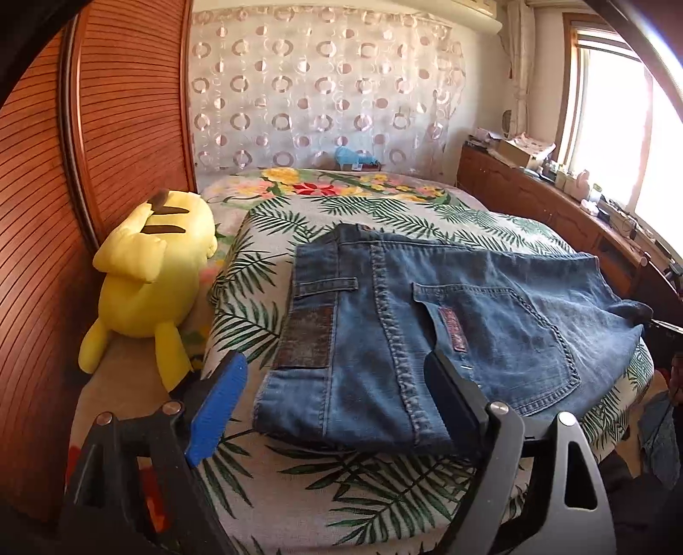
[request] How far into the scene is the yellow plush toy near (150, 273), counting from the camera?
[reply] around 0.34m
[request] How far into the scene is the spot at pixel (483, 302), counting from the camera?
[reply] around 0.22m
[request] How far into the scene is the leaf-print blanket near (342, 491), counting from the camera?
[reply] around 0.12m
[request] How far into the scene is the spot at pixel (357, 86), counting from the camera?
[reply] around 1.51m
[request] How far into the scene is the spot at pixel (274, 226), counting from the camera?
[reply] around 0.34m
[request] How far into the scene is the spot at pixel (312, 132), counting from the camera?
[reply] around 1.72m
[request] What's the camera's distance to the spot at pixel (357, 74)?
[reply] around 1.45m
[request] How far into the scene is the spot at pixel (344, 70), counting from the camera?
[reply] around 1.42m
